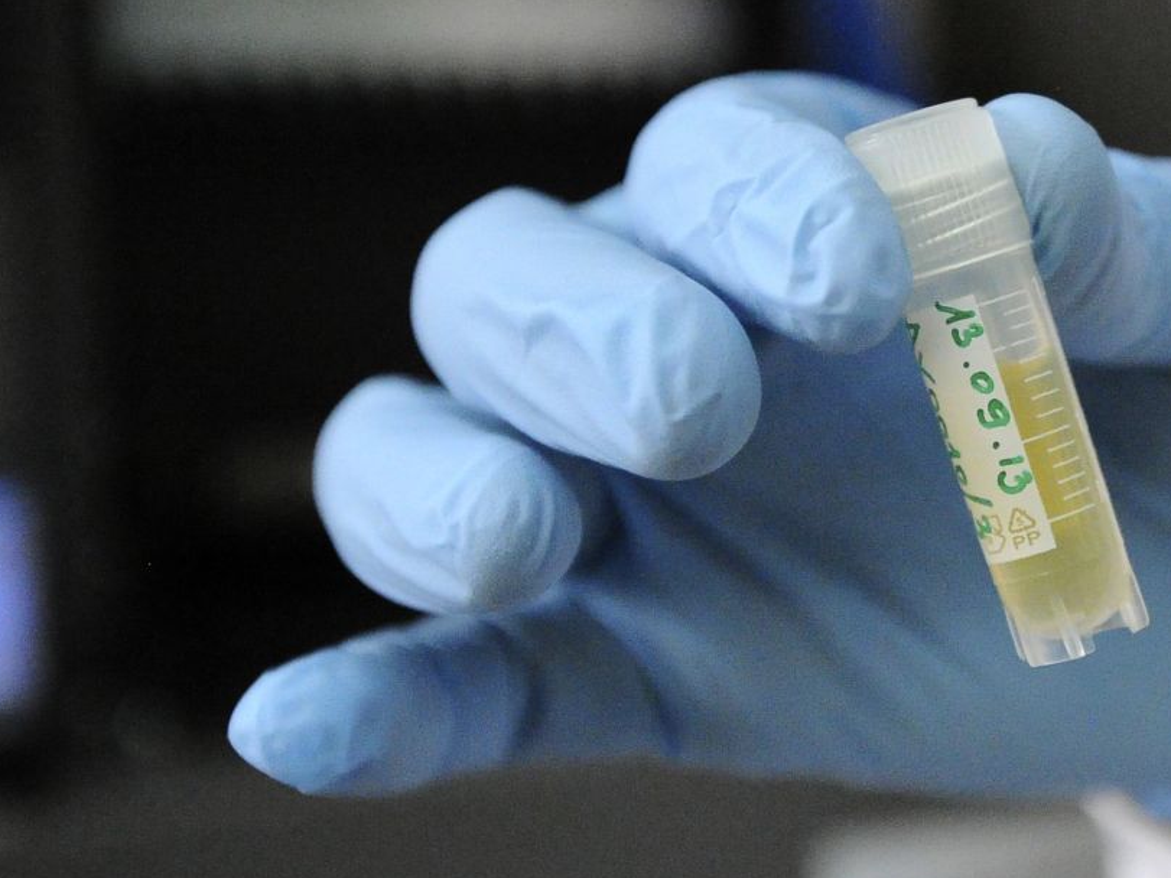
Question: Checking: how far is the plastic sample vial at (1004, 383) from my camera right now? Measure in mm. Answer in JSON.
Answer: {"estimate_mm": 155}

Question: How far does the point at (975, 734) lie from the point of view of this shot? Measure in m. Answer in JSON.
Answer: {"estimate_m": 0.205}

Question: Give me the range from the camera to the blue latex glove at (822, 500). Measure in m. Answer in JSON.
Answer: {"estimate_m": 0.195}

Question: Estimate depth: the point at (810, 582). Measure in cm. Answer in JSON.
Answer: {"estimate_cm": 19.7}

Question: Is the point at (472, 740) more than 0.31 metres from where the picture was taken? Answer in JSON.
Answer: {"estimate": false}

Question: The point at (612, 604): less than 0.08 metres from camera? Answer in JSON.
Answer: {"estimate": false}

